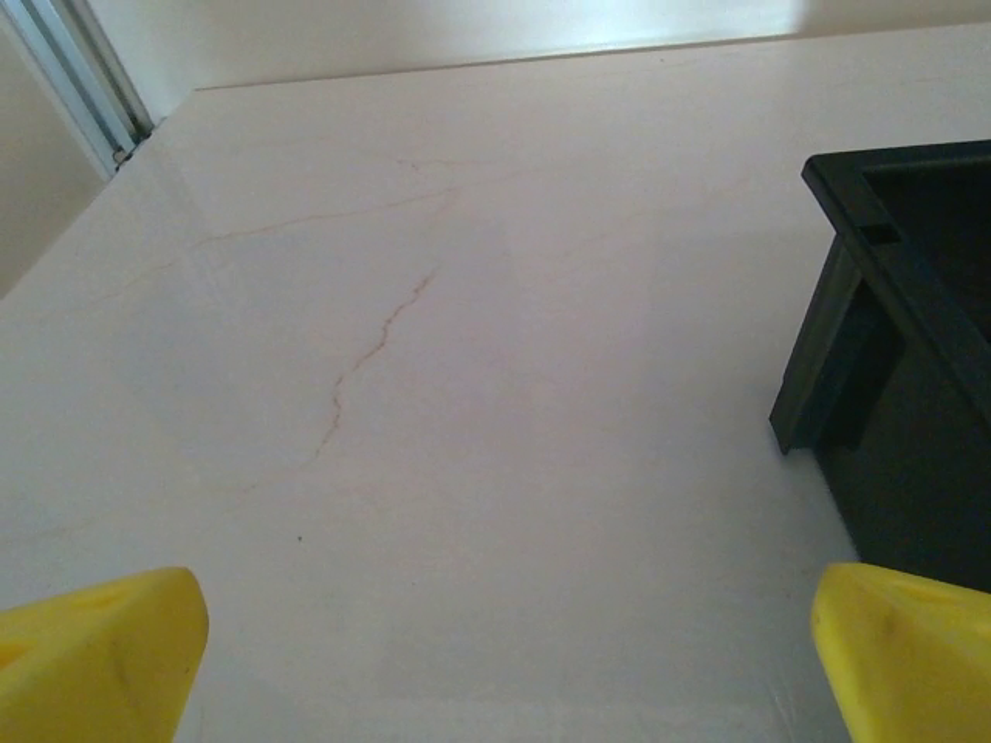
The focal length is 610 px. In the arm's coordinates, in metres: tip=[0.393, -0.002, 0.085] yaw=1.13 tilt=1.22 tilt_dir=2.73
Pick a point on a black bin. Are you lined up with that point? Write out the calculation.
Black bin: at (886, 387)
Going straight down, the gripper lands at: (531, 723)
Offset right in the image ≈ 0.083 m
Offset up in the image ≈ 0.049 m
Image right, in the arm's axes = (cos(yaw), sin(yaw)) = (cos(1.13), sin(1.13)) = (0.427, 0.904)
Image up, in the arm's axes = (-sin(yaw), cos(yaw)) = (-0.904, 0.427)
Move = offset right * image right + offset up * image up = 0.083 * (0.427, 0.904) + 0.049 * (-0.904, 0.427) = (-0.009, 0.096) m
Target = tip + move = (0.393, -0.002) + (-0.009, 0.096) = (0.384, 0.094) m
Distance to move = sqrt((-0.009)^2 + 0.096^2) = 0.096 m
Lined up (within 0.02 m)? 0.096 >= 0.02, so no
